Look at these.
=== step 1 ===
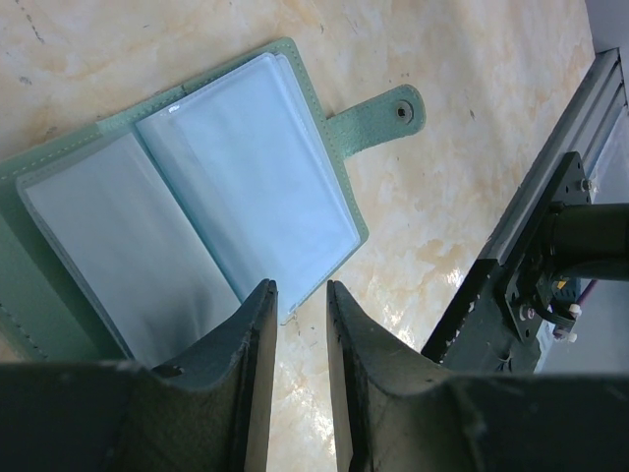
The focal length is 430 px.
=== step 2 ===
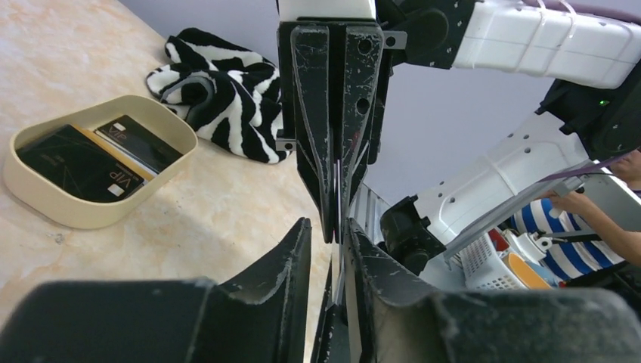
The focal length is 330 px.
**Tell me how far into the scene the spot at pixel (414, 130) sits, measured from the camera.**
72.8 centimetres

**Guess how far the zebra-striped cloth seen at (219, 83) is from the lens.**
44.4 centimetres

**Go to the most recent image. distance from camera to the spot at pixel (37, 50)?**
39.4 centimetres

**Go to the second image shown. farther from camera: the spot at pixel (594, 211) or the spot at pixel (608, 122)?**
the spot at pixel (594, 211)

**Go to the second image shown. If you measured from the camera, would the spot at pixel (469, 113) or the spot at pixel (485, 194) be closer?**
the spot at pixel (485, 194)

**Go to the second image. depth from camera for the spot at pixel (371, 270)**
8.4 centimetres

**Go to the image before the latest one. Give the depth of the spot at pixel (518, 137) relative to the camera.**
35.2 centimetres

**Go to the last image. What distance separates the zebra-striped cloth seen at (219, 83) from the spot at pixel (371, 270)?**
42.3 centimetres

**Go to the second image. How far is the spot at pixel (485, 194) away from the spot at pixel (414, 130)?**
35.3 centimetres

